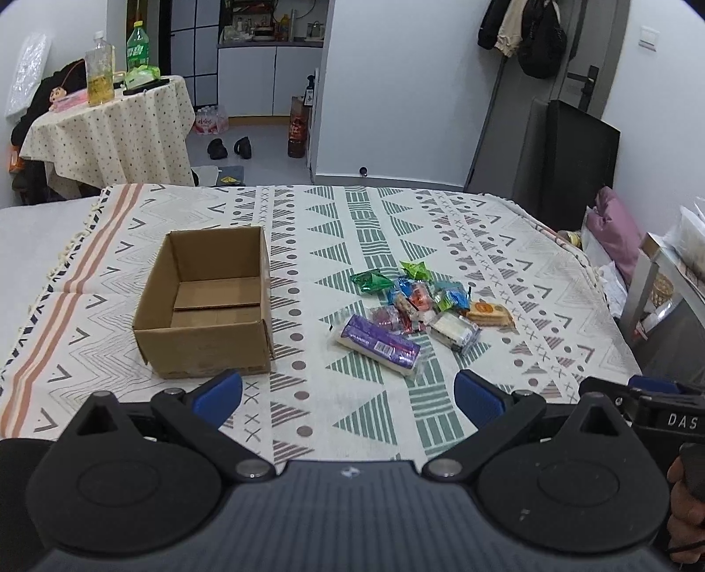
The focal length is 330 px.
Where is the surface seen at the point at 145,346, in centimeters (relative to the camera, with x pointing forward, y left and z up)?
(31.1, 22.7, -5.9)

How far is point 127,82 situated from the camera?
2.120 feet

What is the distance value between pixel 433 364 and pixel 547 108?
84.6 centimetres

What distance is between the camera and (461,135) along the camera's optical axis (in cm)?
164.1

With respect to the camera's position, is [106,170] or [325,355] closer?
[325,355]

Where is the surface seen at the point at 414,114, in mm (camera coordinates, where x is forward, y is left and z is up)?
(1536, -347, 954)

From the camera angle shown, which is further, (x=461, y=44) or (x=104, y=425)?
(x=461, y=44)

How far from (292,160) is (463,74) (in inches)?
46.85

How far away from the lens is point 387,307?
489mm

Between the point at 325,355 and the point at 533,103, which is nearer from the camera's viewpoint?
the point at 325,355

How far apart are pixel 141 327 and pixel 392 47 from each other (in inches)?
63.48

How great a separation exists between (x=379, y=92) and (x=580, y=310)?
1.413 meters

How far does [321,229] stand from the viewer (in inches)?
26.13

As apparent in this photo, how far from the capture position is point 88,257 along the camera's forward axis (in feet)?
1.714

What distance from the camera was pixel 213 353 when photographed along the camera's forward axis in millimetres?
343

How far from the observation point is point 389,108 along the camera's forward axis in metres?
1.500

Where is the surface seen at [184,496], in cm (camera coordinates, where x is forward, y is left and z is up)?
(4.6, 3.0, -3.8)

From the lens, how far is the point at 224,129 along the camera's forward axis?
229.8cm

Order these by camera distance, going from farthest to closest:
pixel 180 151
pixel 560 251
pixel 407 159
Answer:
pixel 407 159 → pixel 180 151 → pixel 560 251

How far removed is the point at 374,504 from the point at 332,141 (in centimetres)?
177.3

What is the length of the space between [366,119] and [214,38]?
213.4cm

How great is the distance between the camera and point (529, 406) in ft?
0.266

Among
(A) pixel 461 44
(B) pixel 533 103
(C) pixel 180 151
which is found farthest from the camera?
(A) pixel 461 44
